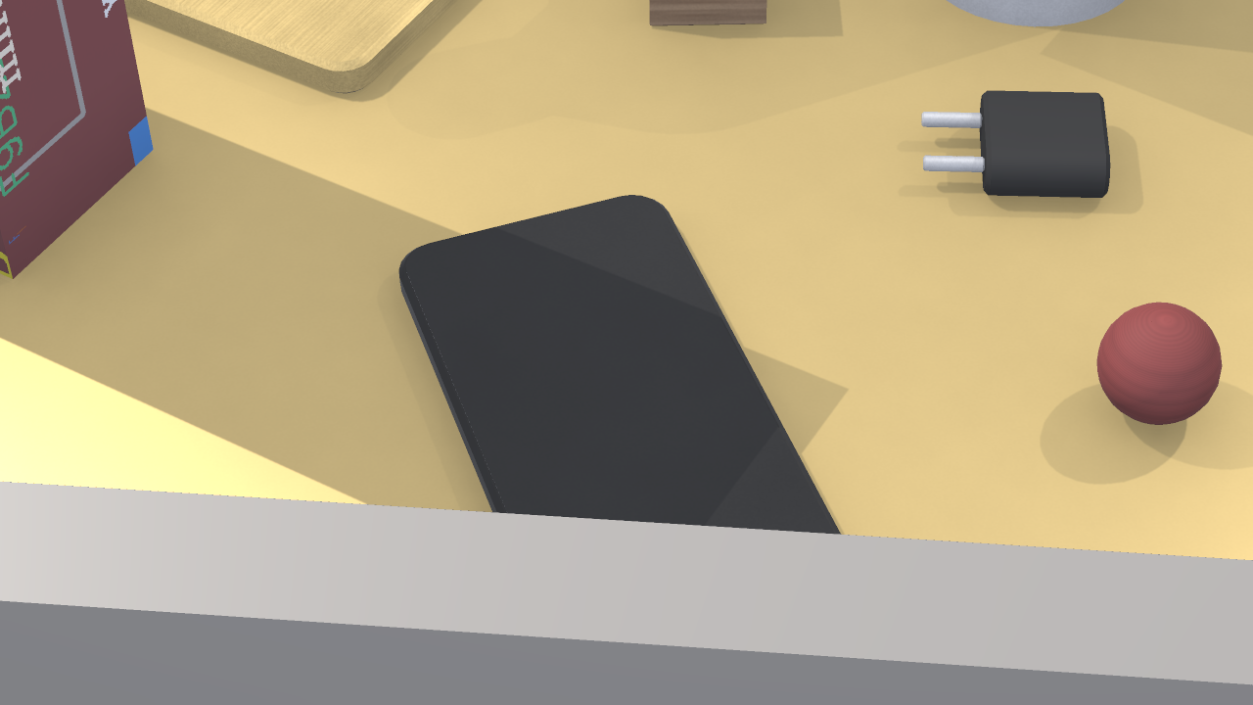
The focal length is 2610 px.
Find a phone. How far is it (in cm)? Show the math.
Pixel: (603, 375)
Edge pixels: (470, 456), (739, 345)
Span in pixels = √((739 - 470)² + (456 - 345)²) = 291 px
Physical span ≈ 7.8 cm
Distance = focal length × physical span / span in pixels = 2610 × 7.8 / 291 = 70.0 cm
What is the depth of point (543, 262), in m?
0.70
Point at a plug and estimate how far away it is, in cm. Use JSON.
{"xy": [1033, 144], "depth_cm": 72.5}
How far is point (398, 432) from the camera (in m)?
0.67
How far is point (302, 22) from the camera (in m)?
0.78
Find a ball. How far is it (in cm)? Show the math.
Pixel: (1159, 363)
Edge pixels: (1097, 363), (1221, 363)
Span in pixels = 1221 - 1097 = 124 px
Physical span ≈ 3.0 cm
Distance = focal length × physical span / span in pixels = 2610 × 3.0 / 124 = 63.1 cm
